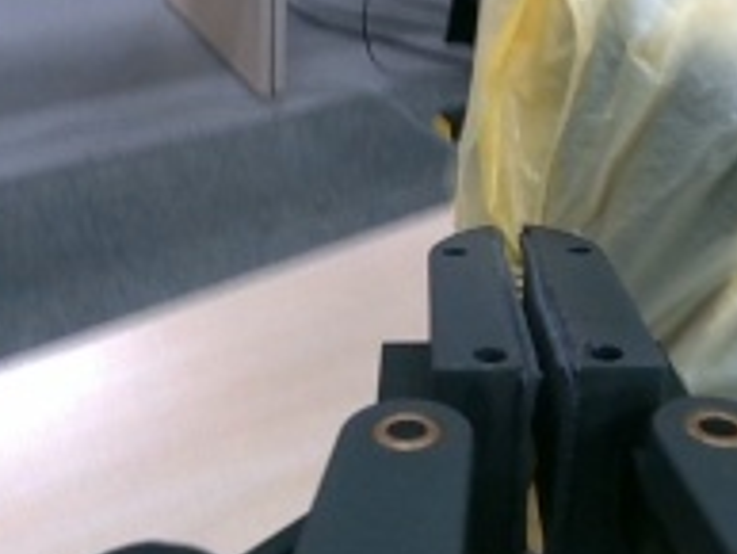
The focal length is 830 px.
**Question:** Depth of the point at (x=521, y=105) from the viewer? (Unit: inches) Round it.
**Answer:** 6 in

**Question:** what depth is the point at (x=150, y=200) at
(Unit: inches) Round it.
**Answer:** 60 in

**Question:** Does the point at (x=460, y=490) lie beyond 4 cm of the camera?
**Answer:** Yes

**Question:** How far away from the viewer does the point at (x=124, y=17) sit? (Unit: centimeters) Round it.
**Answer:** 203 cm

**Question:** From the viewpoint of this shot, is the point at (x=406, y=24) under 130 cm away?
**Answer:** No

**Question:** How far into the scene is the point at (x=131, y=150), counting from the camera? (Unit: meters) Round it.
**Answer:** 1.62 m

